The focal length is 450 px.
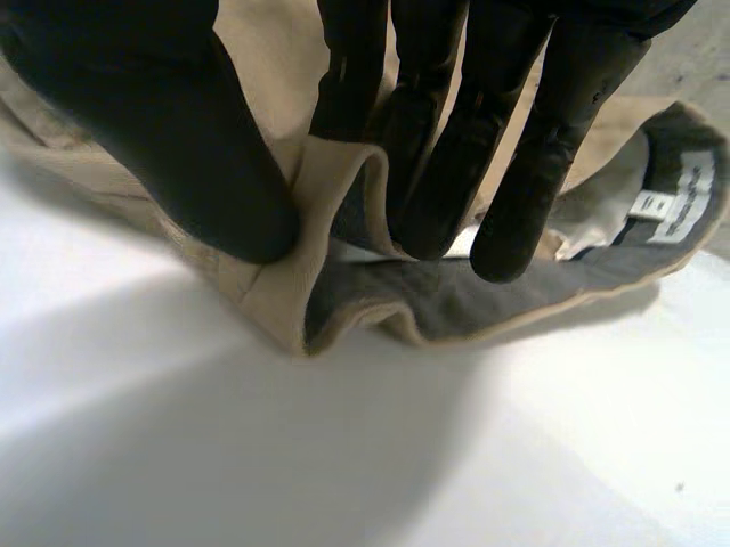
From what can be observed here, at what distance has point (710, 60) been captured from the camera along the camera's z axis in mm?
499

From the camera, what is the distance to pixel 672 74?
1.707 ft
